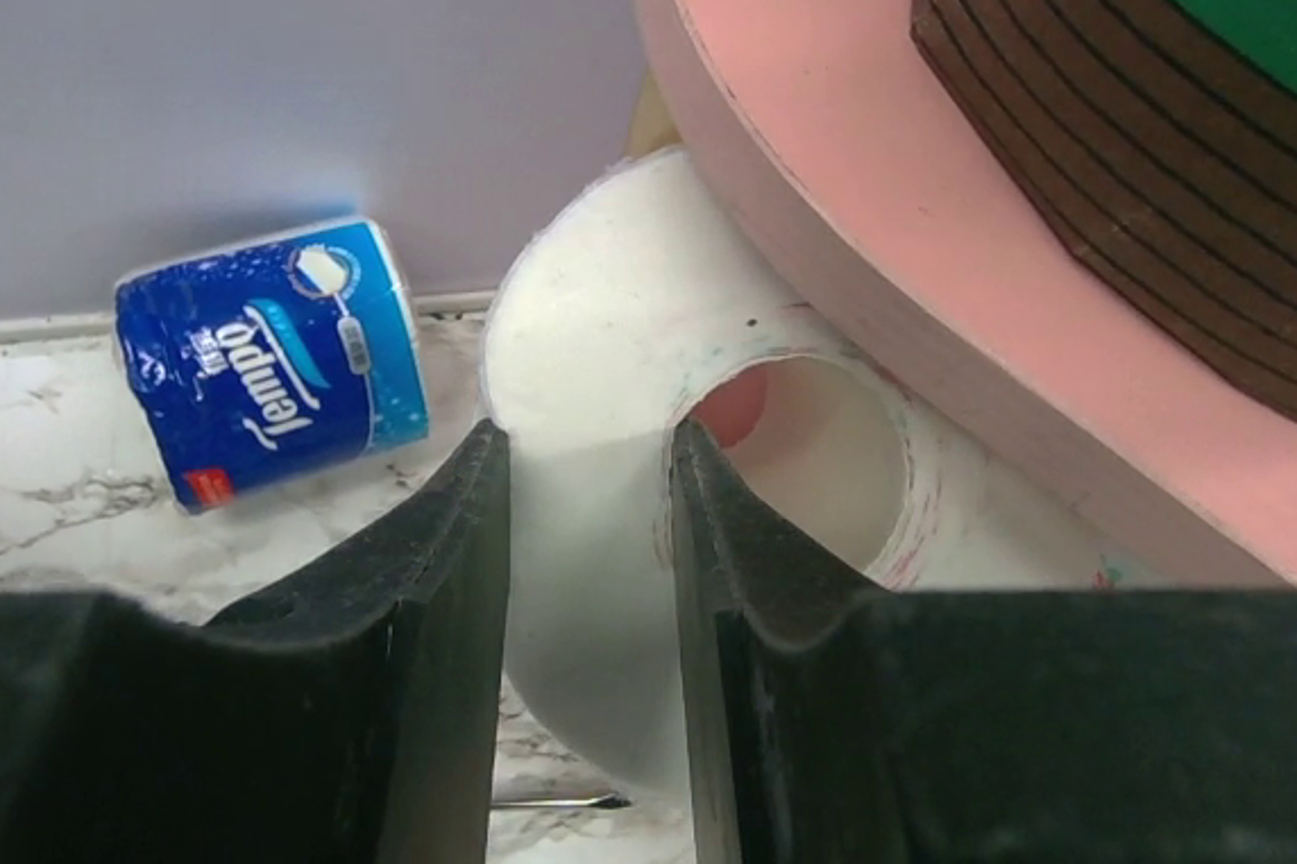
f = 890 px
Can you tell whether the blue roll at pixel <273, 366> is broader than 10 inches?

no

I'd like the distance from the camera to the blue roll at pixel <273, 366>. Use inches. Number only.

14.0

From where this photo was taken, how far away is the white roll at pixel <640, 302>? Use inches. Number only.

5.7

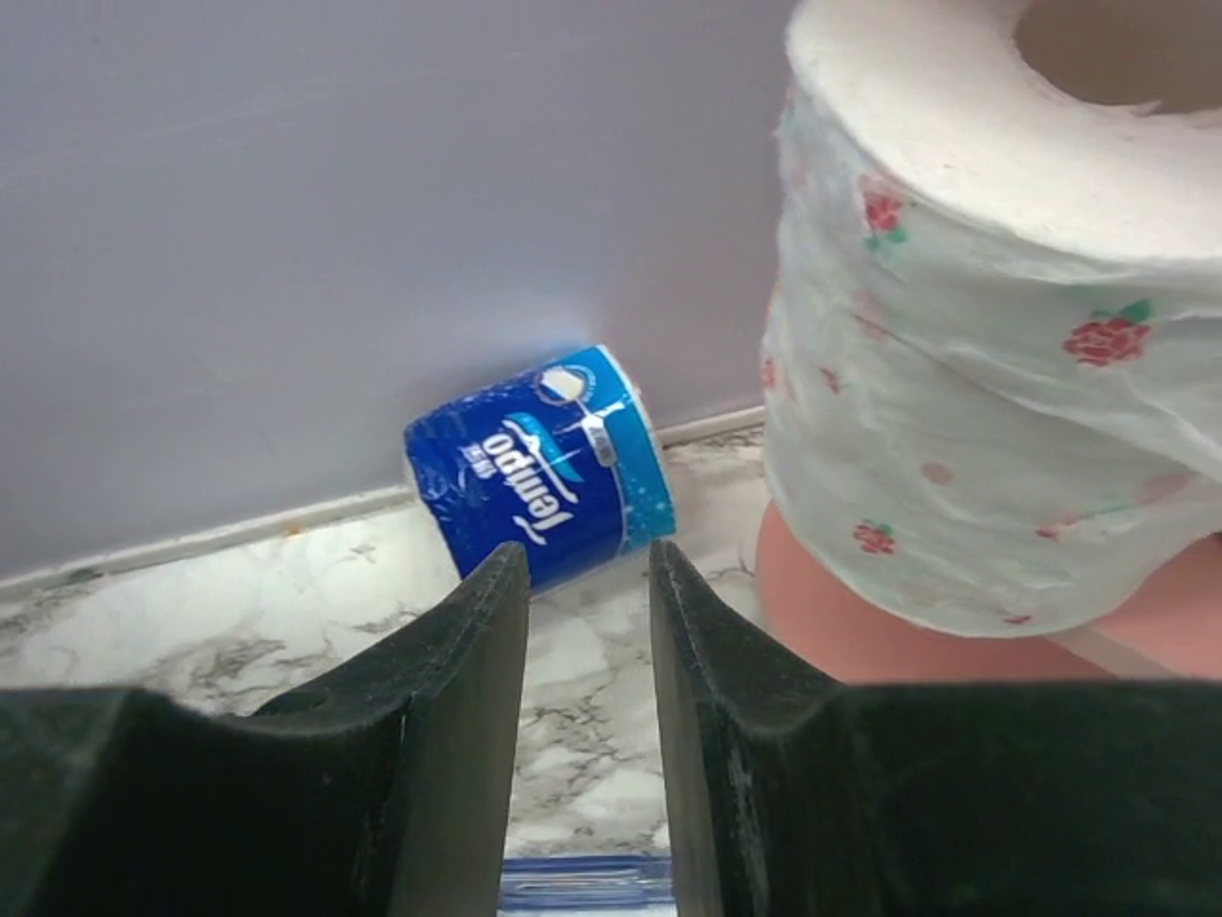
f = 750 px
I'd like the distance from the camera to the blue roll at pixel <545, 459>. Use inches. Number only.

13.4

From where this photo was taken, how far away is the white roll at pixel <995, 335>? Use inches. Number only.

4.2

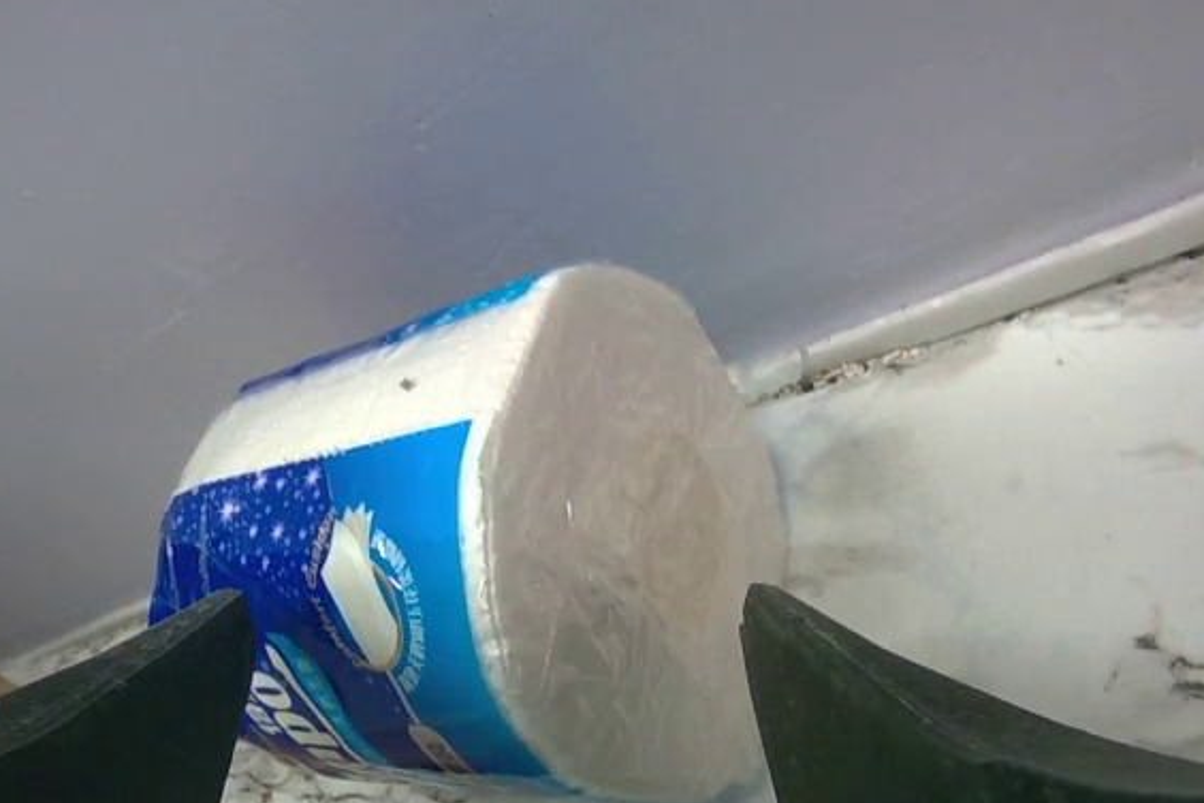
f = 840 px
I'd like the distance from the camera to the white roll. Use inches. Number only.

5.0

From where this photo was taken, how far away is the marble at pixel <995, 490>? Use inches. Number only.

7.2

